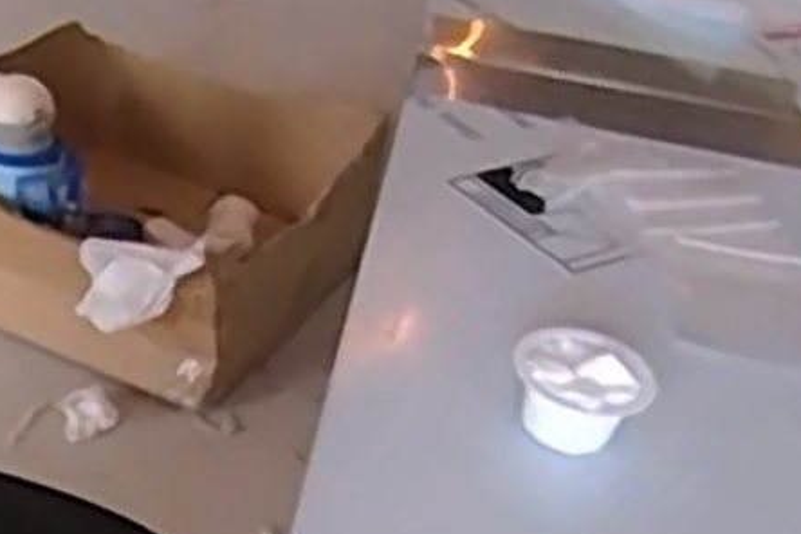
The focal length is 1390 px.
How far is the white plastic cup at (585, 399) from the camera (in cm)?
55.3
